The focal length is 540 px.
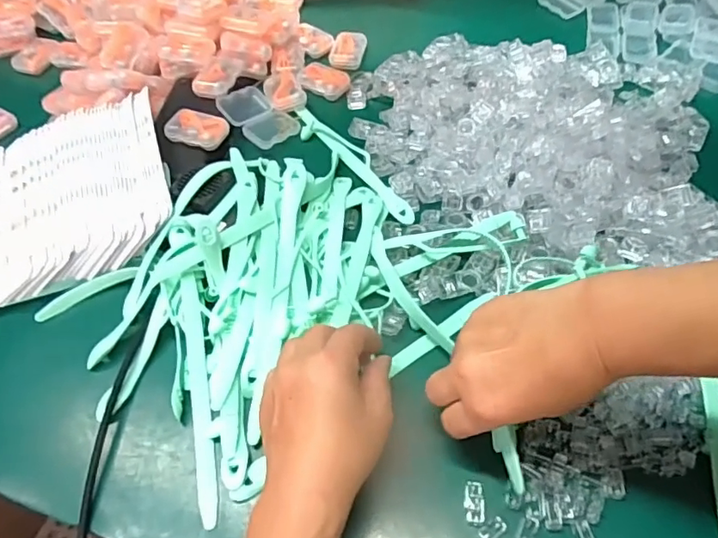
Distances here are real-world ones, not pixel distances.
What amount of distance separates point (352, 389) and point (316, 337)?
0.052 m

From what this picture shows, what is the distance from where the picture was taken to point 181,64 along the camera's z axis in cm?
58.8

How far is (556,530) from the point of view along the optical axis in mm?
323

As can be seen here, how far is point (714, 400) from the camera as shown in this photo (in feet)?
1.153

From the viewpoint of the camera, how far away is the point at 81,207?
1.481ft

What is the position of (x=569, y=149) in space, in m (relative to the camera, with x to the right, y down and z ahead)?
(0.185, -0.105, 0.472)

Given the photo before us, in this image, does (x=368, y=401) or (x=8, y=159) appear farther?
(x=8, y=159)

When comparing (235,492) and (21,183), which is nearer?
(235,492)

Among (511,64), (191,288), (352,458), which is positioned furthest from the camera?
(511,64)

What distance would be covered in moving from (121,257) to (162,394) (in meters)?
0.124

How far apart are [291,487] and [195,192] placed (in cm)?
26.3

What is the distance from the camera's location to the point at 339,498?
28.1 cm

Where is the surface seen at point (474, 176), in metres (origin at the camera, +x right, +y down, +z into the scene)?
(0.103, -0.082, 0.481)

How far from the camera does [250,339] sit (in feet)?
1.311

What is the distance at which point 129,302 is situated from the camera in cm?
43.8

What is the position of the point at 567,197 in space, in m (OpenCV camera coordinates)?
(0.173, -0.059, 0.446)

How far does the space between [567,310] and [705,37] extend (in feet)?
1.752

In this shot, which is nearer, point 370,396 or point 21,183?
point 370,396

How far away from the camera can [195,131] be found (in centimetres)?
51.5

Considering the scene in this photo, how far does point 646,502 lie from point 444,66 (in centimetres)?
45.4

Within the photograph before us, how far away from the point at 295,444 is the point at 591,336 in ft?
0.539

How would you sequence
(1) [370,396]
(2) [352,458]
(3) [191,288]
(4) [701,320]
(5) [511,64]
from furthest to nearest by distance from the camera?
(5) [511,64], (3) [191,288], (1) [370,396], (2) [352,458], (4) [701,320]

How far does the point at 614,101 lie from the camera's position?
1.824 feet
